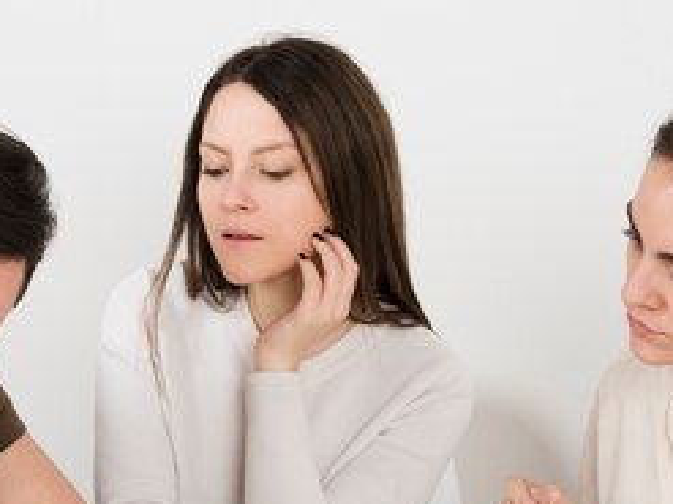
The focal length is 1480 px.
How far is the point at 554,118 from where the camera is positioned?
2.13 metres

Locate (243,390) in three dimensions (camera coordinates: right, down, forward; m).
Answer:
(-0.12, 0.17, 1.84)

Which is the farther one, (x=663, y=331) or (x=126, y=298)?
(x=126, y=298)

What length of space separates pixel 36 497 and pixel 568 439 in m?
0.93

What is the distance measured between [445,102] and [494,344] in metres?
0.37

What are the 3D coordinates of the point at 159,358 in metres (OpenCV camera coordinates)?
(-0.22, 0.13, 1.80)

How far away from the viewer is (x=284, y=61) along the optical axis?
1785 millimetres

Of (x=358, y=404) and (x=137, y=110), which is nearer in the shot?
(x=358, y=404)

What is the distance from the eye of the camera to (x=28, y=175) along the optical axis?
139 cm

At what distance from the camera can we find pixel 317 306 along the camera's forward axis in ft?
5.81

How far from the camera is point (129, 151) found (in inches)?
93.4

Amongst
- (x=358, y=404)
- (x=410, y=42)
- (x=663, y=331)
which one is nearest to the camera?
(x=663, y=331)

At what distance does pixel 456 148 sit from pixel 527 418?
0.42 metres

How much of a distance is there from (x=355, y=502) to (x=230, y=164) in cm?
43

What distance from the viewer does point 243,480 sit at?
71.9 inches

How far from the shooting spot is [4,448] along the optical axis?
62.6 inches

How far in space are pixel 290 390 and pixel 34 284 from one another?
2.85ft

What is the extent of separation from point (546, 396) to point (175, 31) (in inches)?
31.1

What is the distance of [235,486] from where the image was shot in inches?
72.2

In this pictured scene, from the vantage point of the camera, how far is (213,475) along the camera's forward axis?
5.98 feet

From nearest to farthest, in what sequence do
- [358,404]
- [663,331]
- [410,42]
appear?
[663,331], [358,404], [410,42]

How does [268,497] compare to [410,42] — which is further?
[410,42]

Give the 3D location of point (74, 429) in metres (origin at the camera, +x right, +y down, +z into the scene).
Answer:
(-0.45, 0.31, 2.53)
